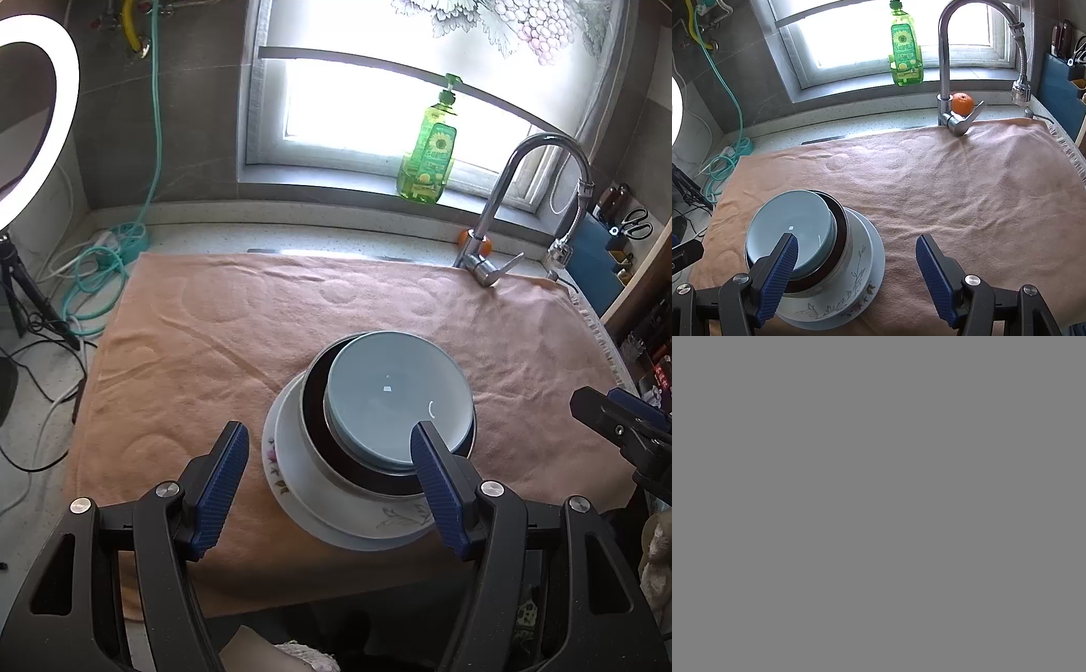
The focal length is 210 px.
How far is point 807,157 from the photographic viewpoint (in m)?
0.485

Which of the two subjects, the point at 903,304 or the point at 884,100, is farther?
the point at 884,100

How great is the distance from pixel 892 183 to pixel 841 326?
0.833ft

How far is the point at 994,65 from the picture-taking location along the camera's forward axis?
0.604 metres

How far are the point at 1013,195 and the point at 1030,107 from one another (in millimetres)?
415

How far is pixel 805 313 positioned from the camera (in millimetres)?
210

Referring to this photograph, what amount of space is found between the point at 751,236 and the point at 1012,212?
1.266 ft

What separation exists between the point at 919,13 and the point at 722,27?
610 millimetres

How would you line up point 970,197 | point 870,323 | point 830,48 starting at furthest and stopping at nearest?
point 830,48 > point 970,197 > point 870,323

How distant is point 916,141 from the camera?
464 millimetres

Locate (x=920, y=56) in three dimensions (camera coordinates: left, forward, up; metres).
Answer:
(-0.115, 0.506, 0.294)

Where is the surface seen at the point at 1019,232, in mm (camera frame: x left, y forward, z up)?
(-227, 277, -97)

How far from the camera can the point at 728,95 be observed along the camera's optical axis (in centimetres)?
57.0

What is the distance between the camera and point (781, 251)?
0.090 metres

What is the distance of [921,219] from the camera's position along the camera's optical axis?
1.090 ft

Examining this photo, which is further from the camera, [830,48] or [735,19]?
[830,48]

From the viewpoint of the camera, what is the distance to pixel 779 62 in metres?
0.541

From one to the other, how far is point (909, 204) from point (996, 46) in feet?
2.228

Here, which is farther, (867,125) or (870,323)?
(867,125)

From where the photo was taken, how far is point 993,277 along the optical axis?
0.243 meters

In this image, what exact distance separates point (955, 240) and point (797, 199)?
22.9 centimetres

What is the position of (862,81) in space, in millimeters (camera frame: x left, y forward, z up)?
(48, 637, 276)

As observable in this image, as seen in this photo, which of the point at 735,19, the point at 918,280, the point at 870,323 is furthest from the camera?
the point at 735,19
